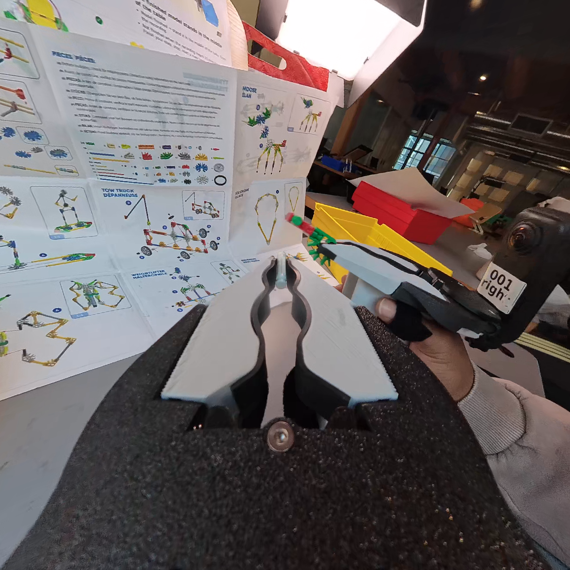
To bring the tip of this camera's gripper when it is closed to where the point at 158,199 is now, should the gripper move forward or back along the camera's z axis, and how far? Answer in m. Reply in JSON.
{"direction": "forward", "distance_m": 0.206}

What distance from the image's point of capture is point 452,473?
0.050 m

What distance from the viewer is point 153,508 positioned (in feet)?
0.138

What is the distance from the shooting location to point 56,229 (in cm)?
31.5

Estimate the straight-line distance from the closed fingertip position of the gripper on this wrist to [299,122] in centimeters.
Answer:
35.7

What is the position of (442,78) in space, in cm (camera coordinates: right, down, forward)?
(286.2, -375.2, 434.6)

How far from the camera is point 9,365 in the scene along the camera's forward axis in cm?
19.7

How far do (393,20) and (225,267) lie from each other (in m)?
0.540

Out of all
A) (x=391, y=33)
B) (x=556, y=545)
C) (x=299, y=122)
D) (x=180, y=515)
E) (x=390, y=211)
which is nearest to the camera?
(x=180, y=515)

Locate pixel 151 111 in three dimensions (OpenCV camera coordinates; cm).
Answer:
(-15.4, -20.1, 27.7)

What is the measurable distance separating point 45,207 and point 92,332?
0.187 m

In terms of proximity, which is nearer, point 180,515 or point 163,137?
point 180,515

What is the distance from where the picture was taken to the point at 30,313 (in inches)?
9.40

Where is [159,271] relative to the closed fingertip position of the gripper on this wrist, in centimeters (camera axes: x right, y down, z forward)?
(-18.6, -0.5, 20.2)

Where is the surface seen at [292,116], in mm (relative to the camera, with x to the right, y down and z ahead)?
(13, -271, 385)

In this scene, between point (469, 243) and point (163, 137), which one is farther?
point (469, 243)

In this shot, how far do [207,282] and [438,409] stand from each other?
353mm

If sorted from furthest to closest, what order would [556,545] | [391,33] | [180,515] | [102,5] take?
[391,33] > [102,5] > [556,545] > [180,515]

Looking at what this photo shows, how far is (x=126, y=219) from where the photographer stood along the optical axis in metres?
0.354

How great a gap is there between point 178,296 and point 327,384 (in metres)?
0.305

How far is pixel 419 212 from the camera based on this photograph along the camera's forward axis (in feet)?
2.348

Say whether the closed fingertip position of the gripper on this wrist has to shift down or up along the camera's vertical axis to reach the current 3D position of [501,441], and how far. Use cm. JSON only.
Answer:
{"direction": "down", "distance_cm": 15.7}

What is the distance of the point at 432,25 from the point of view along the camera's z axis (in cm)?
305.7

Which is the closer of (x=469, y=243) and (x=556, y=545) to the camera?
(x=556, y=545)

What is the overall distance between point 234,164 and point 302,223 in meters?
0.262

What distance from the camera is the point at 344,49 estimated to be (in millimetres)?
519

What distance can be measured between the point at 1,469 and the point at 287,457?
221 mm
